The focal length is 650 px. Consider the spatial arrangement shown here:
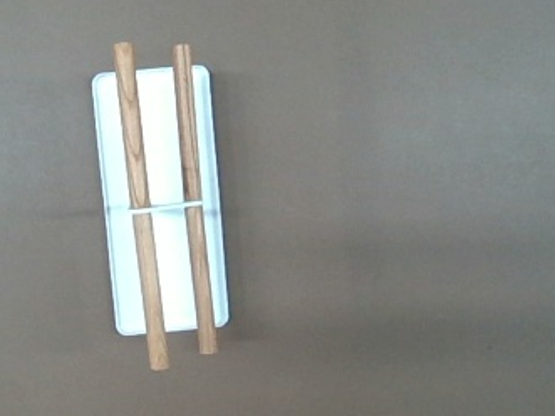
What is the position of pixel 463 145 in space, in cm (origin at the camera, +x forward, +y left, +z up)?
(64.4, -17.3, 5.8)

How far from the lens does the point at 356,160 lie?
62.7 centimetres

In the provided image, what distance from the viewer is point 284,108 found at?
0.613 m

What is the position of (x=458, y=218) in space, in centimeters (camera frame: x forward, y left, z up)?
(64.6, -17.0, -1.2)

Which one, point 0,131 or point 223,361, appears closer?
point 0,131

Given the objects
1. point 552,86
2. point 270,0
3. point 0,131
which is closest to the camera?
point 0,131

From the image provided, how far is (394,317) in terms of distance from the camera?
0.639m

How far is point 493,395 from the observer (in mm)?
660

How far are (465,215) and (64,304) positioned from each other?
389 millimetres

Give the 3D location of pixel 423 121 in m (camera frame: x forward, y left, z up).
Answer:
(0.637, -0.134, 0.079)

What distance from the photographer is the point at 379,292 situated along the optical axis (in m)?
0.636

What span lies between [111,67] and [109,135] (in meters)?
0.061

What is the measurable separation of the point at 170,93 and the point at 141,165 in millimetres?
138

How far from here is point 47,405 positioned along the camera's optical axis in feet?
1.913

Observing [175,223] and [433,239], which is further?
[433,239]

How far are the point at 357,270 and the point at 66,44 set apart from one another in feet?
1.119

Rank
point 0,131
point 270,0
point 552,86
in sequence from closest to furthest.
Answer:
point 0,131, point 270,0, point 552,86

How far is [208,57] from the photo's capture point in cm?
59.9

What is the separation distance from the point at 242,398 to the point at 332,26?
14.12 inches

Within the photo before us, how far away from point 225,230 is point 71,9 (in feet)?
0.798

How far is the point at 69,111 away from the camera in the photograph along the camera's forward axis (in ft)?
1.897

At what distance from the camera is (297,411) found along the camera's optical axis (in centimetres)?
62.6

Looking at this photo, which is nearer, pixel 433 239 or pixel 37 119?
pixel 37 119
